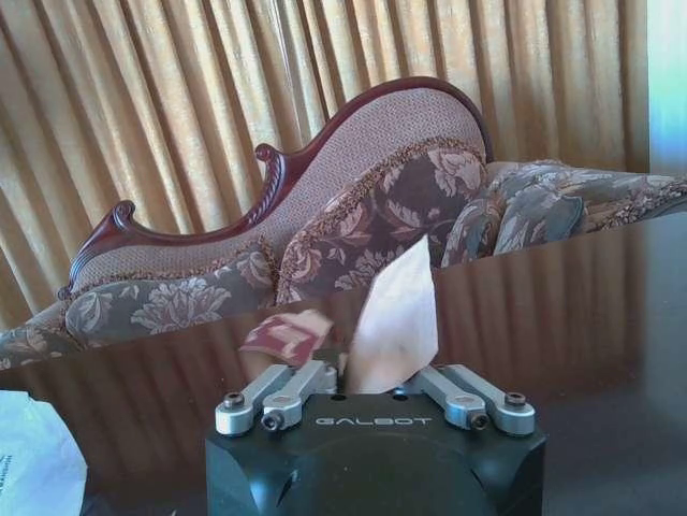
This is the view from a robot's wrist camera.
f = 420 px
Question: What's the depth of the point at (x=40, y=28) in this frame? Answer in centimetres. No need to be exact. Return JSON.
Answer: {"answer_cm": 182}

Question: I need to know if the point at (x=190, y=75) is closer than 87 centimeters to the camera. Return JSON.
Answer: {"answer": false}

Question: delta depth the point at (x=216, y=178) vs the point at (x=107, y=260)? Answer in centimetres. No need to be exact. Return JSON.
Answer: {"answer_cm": 52}

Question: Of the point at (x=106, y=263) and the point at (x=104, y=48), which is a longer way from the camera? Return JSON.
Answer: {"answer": "point at (x=104, y=48)"}

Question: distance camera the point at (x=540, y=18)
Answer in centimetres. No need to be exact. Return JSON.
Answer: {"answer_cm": 195}

